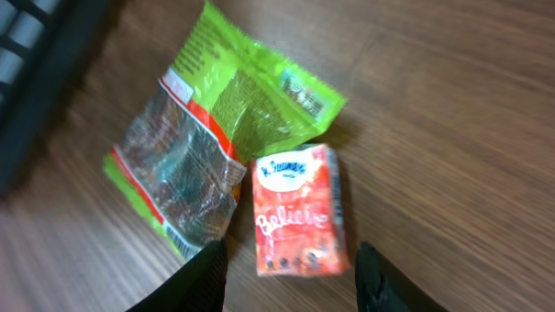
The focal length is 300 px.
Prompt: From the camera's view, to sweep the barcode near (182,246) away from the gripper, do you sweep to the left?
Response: yes

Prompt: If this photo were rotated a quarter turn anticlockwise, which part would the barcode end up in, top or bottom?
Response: bottom

